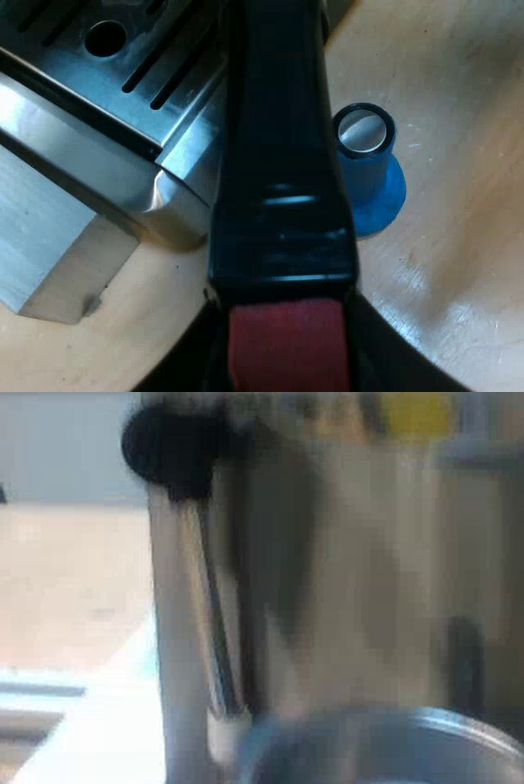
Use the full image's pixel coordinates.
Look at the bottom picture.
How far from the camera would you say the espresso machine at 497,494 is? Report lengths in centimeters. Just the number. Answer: 29.8
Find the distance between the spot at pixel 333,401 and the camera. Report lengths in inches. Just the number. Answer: 7.9
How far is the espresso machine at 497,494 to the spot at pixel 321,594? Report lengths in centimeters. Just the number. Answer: 5.9
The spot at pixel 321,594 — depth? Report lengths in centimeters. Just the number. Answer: 32.3
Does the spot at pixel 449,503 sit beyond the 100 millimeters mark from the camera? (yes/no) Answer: yes
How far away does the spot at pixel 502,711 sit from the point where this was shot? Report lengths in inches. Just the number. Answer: 12.8
